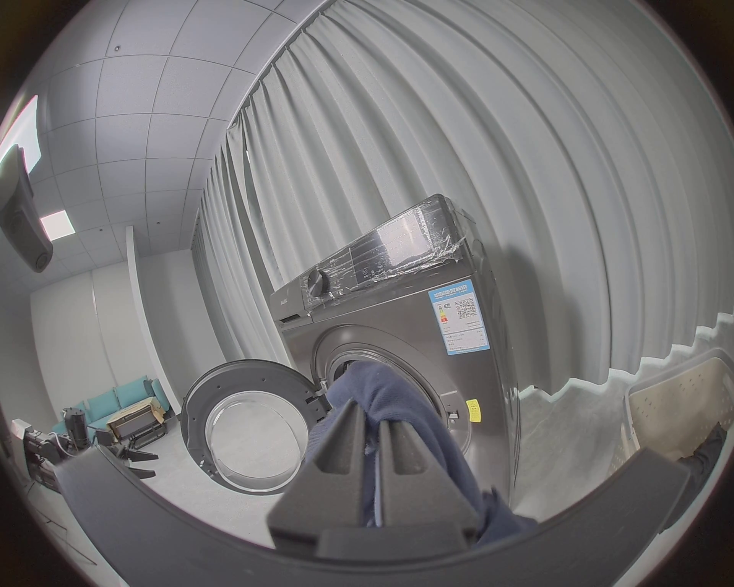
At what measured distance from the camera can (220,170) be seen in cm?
160.8

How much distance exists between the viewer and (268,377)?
491 mm

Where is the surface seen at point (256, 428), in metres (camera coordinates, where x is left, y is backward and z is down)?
(0.315, -0.447, 0.383)

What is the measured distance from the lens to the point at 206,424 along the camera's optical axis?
0.390 m

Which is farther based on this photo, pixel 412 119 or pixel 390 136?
pixel 390 136

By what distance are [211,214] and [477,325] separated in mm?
2987

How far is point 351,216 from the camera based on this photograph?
1.027 m

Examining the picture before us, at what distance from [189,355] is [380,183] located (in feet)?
13.768

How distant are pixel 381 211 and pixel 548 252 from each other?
2.415 feet

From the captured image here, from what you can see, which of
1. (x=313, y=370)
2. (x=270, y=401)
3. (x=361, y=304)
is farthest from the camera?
(x=313, y=370)

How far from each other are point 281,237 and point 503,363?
1.417m

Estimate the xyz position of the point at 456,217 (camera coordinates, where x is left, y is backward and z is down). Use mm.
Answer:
(-129, -266, -111)

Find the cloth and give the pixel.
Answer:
[412,409]

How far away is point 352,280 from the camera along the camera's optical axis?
14.55 inches

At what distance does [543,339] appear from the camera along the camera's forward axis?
0.592 metres

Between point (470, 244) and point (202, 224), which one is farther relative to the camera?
point (202, 224)

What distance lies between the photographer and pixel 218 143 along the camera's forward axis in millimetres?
1610

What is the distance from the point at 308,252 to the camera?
1.201 metres
